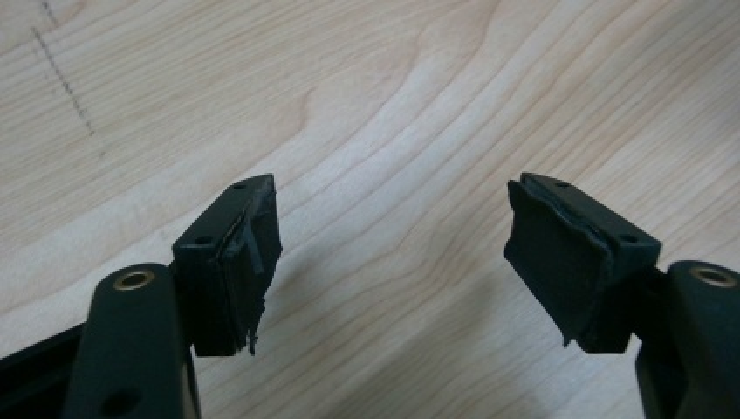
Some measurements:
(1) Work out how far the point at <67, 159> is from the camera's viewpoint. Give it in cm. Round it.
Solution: approximately 13 cm
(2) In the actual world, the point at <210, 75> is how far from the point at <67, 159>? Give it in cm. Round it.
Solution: approximately 6 cm
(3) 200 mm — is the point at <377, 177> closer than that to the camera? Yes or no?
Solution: yes
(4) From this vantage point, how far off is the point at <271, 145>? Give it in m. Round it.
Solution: approximately 0.13 m
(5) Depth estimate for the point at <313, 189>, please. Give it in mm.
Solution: approximately 124 mm
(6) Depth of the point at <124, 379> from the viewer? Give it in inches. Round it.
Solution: approximately 2 in
